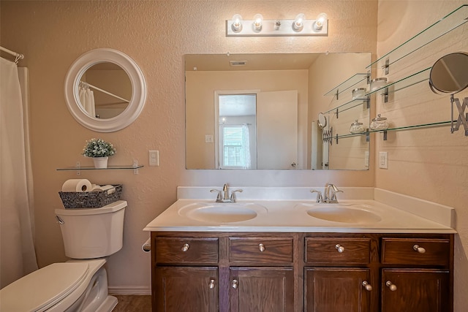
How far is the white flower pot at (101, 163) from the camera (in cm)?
160.8
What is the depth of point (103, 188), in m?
1.564
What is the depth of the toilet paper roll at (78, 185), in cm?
148.5
